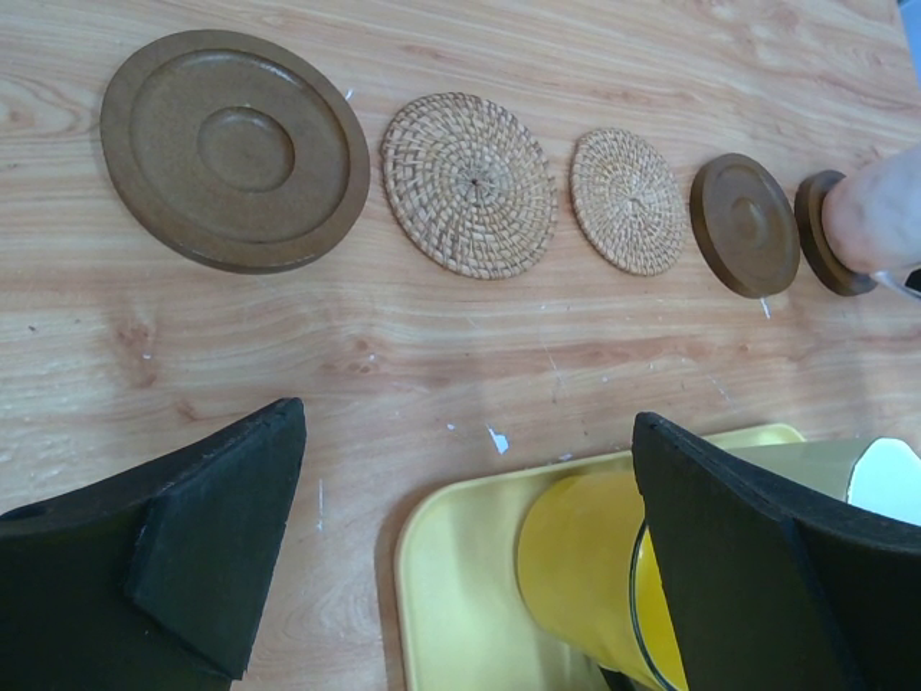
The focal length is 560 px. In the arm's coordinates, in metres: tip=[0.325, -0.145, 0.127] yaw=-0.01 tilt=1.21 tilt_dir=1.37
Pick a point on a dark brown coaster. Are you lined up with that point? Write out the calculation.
Dark brown coaster: at (235, 147)
Going straight down, the gripper lands at: (348, 455)
Error right in the image ≈ -0.066 m
Error up in the image ≈ 0.127 m
Image right, in the arm's axes = (cos(yaw), sin(yaw)) = (cos(-0.01), sin(-0.01)) = (1.000, -0.010)
Image up, in the arm's axes = (-sin(yaw), cos(yaw)) = (0.010, 1.000)
Move = error right × image right + error up × image up = -0.066 × (1.000, -0.010) + 0.127 × (0.010, 1.000) = (-0.065, 0.128) m
New position = tip + move = (0.325, -0.145) + (-0.065, 0.128) = (0.260, -0.017) m
Length of the move = √((-0.065)² + 0.128²) = 0.144 m
Lined up (within 0.02 m)? 0.144 ≥ 0.02, so no
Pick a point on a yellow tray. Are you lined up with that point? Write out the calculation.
Yellow tray: at (471, 637)
Going straight down, the gripper lands at: (348, 455)
Error right in the image ≈ 0.064 m
Error up in the image ≈ -0.077 m
Image right, in the arm's axes = (cos(yaw), sin(yaw)) = (cos(-0.01), sin(-0.01)) = (1.000, -0.010)
Image up, in the arm's axes = (-sin(yaw), cos(yaw)) = (0.010, 1.000)
Move = error right × image right + error up × image up = 0.064 × (1.000, -0.010) + (-0.077) × (0.010, 1.000) = (0.063, -0.078) m
New position = tip + move = (0.325, -0.145) + (0.063, -0.078) = (0.388, -0.223) m
Length of the move = √(0.063² + (-0.078)²) = 0.100 m
Lined up (within 0.02 m)? 0.100 ≥ 0.02, so no
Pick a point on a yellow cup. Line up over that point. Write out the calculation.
Yellow cup: at (590, 583)
Going straight down, the gripper lands at: (348, 455)
Error right in the image ≈ 0.085 m
Error up in the image ≈ -0.048 m
Image right, in the arm's axes = (cos(yaw), sin(yaw)) = (cos(-0.01), sin(-0.01)) = (1.000, -0.010)
Image up, in the arm's axes = (-sin(yaw), cos(yaw)) = (0.010, 1.000)
Move = error right × image right + error up × image up = 0.085 × (1.000, -0.010) + (-0.048) × (0.010, 1.000) = (0.085, -0.049) m
New position = tip + move = (0.325, -0.145) + (0.085, -0.049) = (0.410, -0.194) m
Length of the move = √(0.085² + (-0.049)²) = 0.098 m
Already lined up (within 0.02 m)? 0.098 ≥ 0.02, so no
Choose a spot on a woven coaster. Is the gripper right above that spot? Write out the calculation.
Woven coaster: at (471, 190)
Going straight down, the gripper lands at: (348, 455)
Error right in the image ≈ 0.051 m
Error up in the image ≈ 0.143 m
Image right, in the arm's axes = (cos(yaw), sin(yaw)) = (cos(-0.01), sin(-0.01)) = (1.000, -0.010)
Image up, in the arm's axes = (-sin(yaw), cos(yaw)) = (0.010, 1.000)
Move = error right × image right + error up × image up = 0.051 × (1.000, -0.010) + 0.143 × (0.010, 1.000) = (0.052, 0.142) m
New position = tip + move = (0.325, -0.145) + (0.052, 0.142) = (0.377, -0.003) m
Length of the move = √(0.052² + 0.142²) = 0.151 m
Lined up (within 0.02 m)? 0.151 ≥ 0.02, so no
